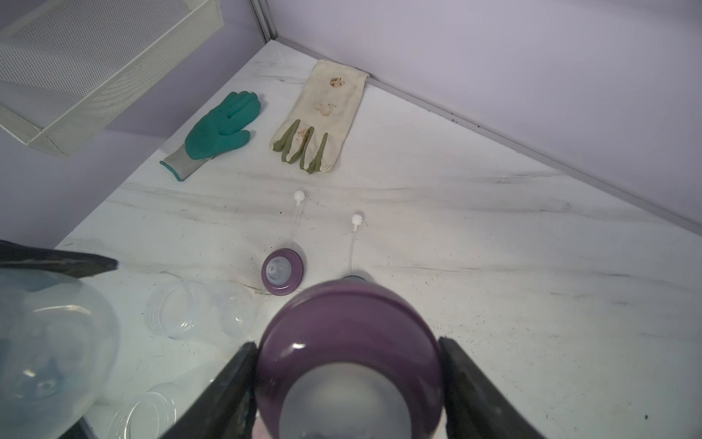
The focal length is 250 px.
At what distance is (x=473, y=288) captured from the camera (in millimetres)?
359

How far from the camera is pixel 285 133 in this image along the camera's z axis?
0.49m

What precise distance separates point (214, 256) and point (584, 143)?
0.63 metres

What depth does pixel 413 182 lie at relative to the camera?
1.421ft

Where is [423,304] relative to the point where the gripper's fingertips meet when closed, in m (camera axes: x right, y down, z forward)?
(0.111, 0.071, 0.264)

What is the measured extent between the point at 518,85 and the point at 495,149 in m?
0.10

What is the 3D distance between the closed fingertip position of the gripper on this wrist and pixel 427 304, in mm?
296

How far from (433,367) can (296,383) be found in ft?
0.14

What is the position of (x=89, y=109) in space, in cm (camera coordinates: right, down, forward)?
(-35.1, -13.3, 33.4)

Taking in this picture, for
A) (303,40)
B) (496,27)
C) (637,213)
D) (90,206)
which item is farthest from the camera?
(303,40)

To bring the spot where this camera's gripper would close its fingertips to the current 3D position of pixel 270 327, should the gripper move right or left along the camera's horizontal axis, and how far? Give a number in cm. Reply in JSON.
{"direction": "left", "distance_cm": 2.7}

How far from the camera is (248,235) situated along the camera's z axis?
430 millimetres

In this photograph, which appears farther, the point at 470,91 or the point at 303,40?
the point at 303,40

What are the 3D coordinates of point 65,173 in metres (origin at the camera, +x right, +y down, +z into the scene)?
(-0.523, -0.070, 0.456)

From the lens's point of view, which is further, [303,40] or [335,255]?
[303,40]

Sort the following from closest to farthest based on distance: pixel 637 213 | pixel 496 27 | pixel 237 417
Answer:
pixel 237 417, pixel 496 27, pixel 637 213

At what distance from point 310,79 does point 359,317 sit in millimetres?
569

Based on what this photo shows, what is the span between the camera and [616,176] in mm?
393

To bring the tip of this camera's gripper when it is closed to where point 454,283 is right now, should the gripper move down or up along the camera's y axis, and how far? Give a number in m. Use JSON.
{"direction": "down", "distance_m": 0.045}

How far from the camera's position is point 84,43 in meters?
0.39

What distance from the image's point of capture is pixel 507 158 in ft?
1.41

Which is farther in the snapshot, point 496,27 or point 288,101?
point 288,101

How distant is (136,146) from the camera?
1.726ft

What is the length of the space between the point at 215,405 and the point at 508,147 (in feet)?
1.70

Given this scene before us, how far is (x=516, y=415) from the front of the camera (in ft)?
0.20

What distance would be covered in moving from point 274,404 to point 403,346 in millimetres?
44

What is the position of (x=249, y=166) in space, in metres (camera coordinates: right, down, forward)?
(-0.191, -0.088, 0.485)
